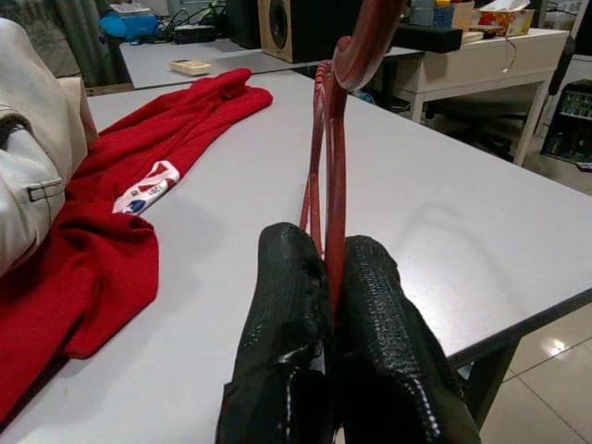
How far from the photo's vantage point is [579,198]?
1.090 ft

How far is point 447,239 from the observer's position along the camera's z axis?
0.938 ft

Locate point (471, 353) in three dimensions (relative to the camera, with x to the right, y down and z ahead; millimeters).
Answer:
(96, 77, 210)

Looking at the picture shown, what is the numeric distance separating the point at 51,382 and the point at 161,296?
0.07m

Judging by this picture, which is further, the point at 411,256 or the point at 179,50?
the point at 179,50

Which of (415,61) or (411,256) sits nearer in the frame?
(411,256)

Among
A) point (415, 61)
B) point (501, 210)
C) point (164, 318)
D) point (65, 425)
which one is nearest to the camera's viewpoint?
point (65, 425)

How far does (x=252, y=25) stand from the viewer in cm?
98.1

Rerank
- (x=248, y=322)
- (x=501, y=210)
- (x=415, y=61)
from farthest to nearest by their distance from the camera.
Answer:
1. (x=415, y=61)
2. (x=501, y=210)
3. (x=248, y=322)

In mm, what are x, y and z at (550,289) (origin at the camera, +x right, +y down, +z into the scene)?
(161, 47, 240)

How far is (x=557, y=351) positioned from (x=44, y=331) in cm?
113.8

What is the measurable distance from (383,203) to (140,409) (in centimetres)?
24.0

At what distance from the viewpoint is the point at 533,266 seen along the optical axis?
0.845ft

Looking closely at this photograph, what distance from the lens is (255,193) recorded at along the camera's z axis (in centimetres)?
34.4

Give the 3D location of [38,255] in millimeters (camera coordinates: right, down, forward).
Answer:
(-164, 24, 231)

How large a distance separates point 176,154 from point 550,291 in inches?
14.17

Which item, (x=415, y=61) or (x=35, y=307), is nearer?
(x=35, y=307)

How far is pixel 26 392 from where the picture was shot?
178 mm

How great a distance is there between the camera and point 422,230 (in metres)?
0.29

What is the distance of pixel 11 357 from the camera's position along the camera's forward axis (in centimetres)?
17.9

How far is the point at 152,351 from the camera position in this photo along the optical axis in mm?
198

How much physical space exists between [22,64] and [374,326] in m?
0.28

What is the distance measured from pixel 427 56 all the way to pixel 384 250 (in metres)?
0.97
